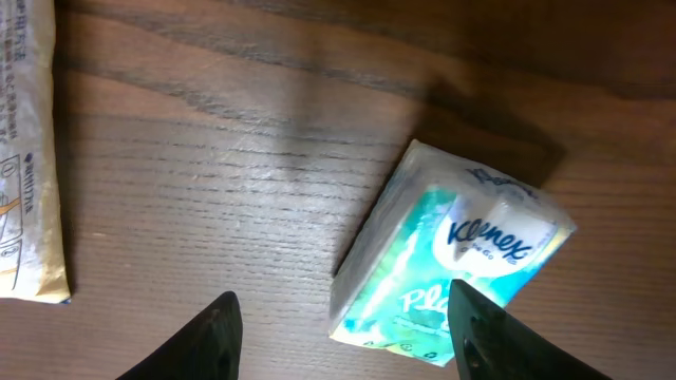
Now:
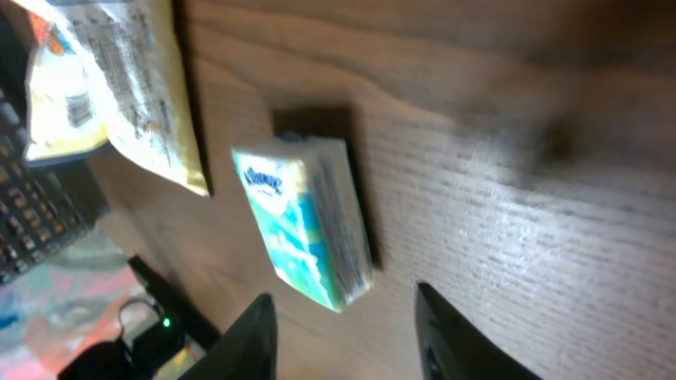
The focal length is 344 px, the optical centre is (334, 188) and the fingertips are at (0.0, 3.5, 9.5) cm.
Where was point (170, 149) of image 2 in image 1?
[26, 240]
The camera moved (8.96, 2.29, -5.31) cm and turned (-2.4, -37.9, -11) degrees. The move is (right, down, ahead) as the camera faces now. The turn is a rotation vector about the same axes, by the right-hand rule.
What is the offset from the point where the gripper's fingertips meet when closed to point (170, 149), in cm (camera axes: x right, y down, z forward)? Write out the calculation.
In image 1: (26, 240)
Lens distortion: small
With the camera's turn undone = (26, 240) rotated by (2.4, 37.9, 11) degrees = (308, 188)
Parallax in x = 308 − 170 = 138 px
Pixels from centre = 308 − 334 = -26 px
Depth = (focal length × move right − pixels from centre × move ahead) / parallax = (344 × 8.96 − (-26) × (-5.31)) / 138 = (3082.24 − 138.06) / 138 = 2944.18 / 138 = 21.3 cm
Right of the camera = (x − centre x) × depth / focal length = (170 − 334) × 21.3 / 344 = -10.2 cm
Down from the camera = (y − centre y) × depth / focal length = (149 − 188) × 21.3 / 344 = -2.4 cm
From the fingertips = (right, down, depth) − fingertips = (-10.2, -2.4, 21.3) − (0.0, 3.5, 9.5) = (-10.2, -5.9, 11.8) cm
If I closed now, would that point be between the fingertips? no
